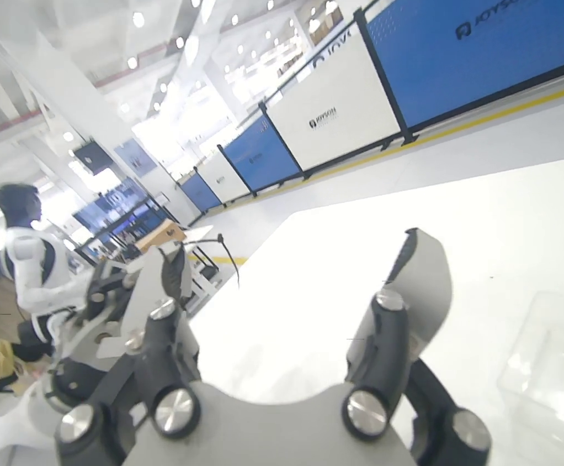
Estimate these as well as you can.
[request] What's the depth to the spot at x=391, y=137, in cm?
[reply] About 235.0cm
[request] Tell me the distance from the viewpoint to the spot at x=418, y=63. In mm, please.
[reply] About 1840mm
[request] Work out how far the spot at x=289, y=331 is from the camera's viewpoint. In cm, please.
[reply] About 39.9cm
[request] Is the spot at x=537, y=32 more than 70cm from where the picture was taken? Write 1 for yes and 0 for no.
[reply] 1
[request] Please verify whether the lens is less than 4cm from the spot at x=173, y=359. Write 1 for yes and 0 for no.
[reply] 0
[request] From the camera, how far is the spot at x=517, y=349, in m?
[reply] About 0.202m
